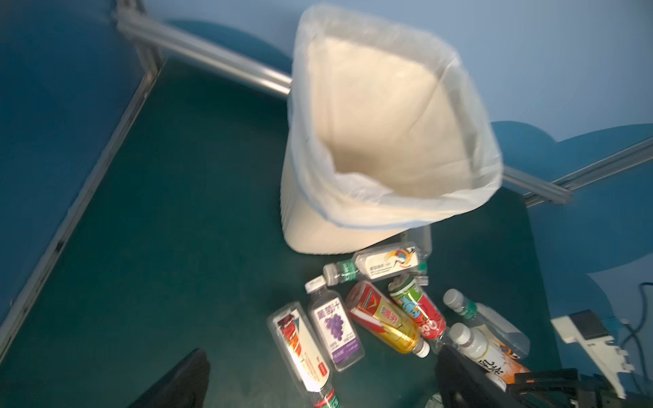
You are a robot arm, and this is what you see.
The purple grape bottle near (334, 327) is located 348 millimetres from the end effector's fingertips.
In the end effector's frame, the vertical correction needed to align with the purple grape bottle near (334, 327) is 269 millimetres down.
